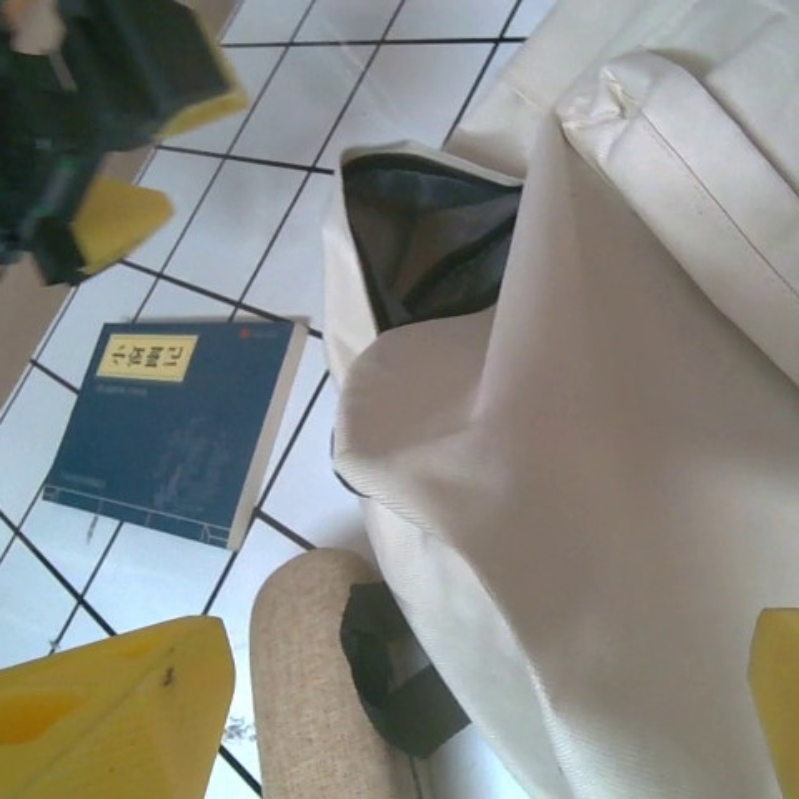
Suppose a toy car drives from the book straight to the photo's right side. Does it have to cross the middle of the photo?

yes

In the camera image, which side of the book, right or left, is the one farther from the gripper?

left

